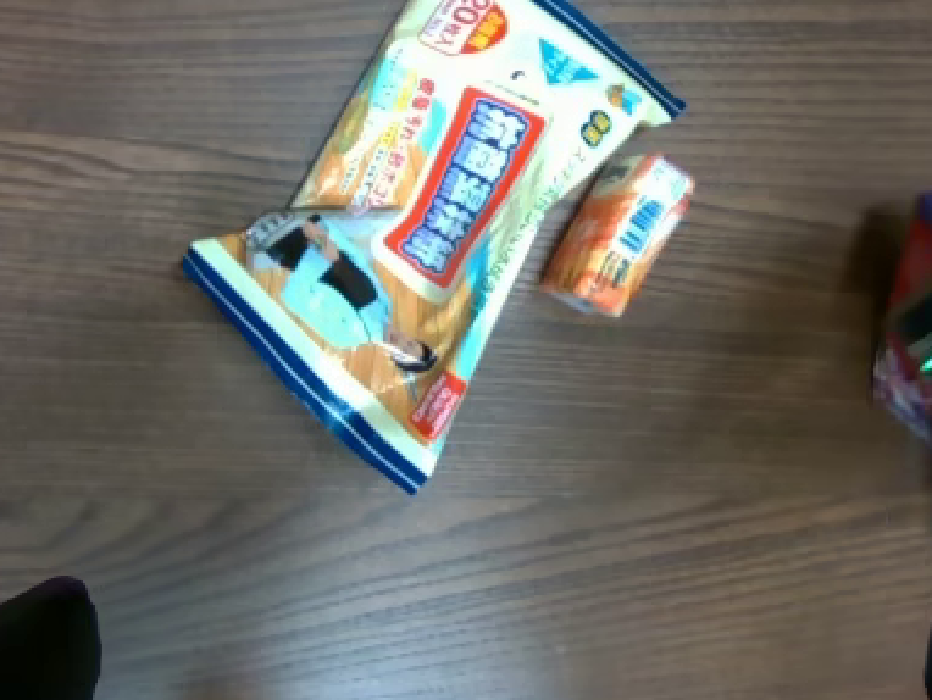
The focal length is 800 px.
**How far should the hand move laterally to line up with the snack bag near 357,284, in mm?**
59 left

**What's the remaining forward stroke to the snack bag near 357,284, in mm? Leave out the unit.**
239

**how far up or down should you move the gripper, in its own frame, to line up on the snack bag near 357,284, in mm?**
52 down

